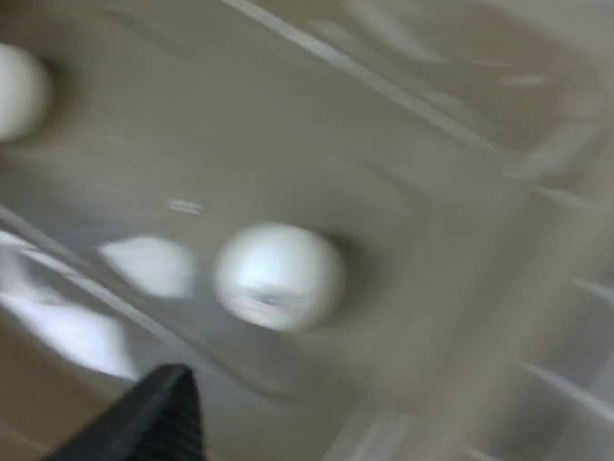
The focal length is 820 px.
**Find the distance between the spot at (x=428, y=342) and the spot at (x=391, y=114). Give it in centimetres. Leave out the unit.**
9.6

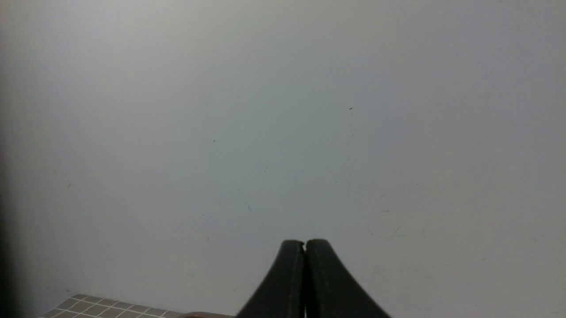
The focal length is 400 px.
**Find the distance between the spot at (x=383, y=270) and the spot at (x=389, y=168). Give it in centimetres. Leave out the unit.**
16.6

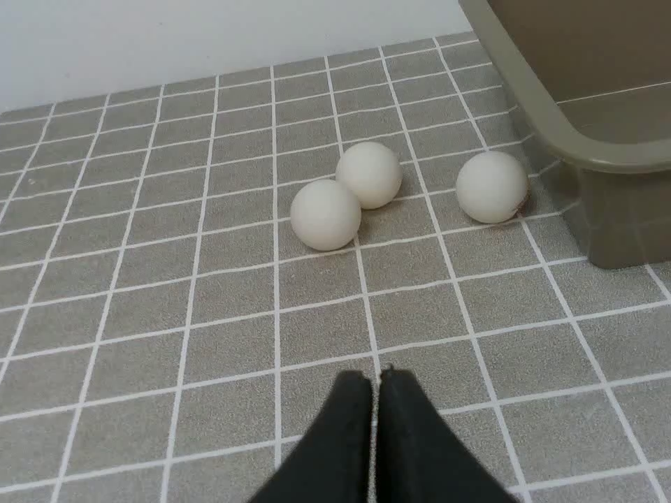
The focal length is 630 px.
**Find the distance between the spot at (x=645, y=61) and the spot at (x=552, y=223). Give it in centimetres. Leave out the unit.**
15.8

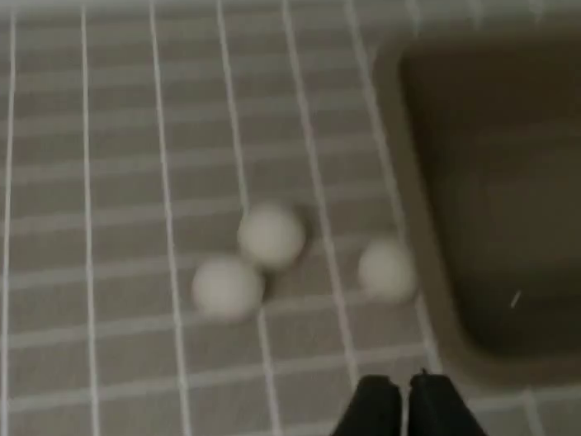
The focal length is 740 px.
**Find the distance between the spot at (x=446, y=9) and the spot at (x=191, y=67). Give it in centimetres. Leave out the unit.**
19.0

